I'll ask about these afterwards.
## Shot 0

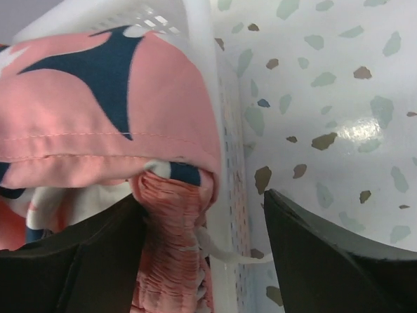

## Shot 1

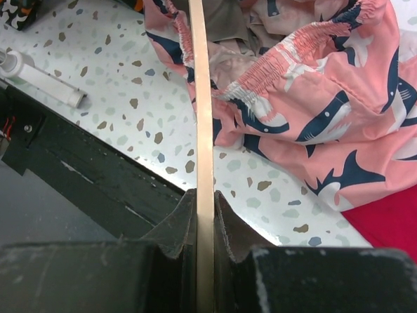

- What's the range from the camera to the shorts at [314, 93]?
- 25.4 cm
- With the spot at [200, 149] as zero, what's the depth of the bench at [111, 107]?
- 35.5 cm
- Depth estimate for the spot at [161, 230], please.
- 8.8 cm
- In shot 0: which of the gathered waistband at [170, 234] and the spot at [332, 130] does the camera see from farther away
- The spot at [332, 130]
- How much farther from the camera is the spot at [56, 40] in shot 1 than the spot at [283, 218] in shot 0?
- 41.9 cm
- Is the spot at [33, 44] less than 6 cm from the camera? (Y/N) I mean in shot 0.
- N
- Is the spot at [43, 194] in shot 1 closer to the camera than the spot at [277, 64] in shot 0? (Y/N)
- N
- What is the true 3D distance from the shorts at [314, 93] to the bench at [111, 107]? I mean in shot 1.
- 34.0 cm
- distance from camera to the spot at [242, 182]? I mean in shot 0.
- 22.6 cm
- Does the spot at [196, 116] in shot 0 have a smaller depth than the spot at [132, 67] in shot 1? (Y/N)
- Y
